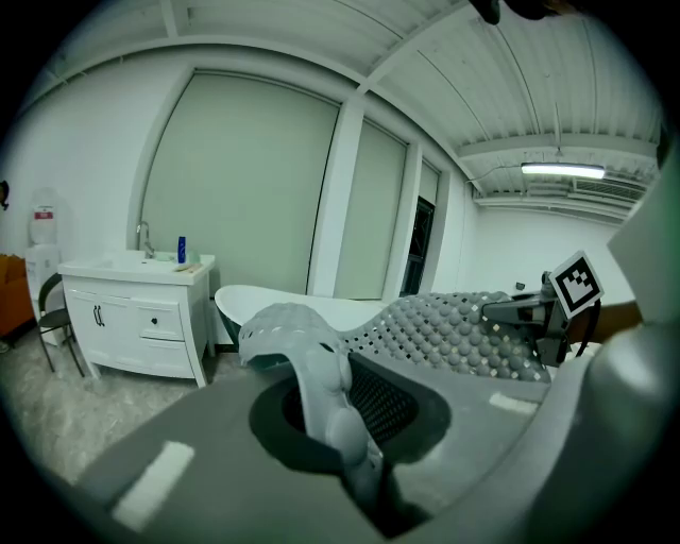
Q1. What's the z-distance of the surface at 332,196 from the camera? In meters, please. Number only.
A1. 1.27

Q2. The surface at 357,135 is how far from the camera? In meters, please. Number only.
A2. 1.22

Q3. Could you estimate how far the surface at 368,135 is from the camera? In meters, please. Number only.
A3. 1.38

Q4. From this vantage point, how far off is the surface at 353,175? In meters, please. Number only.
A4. 1.44

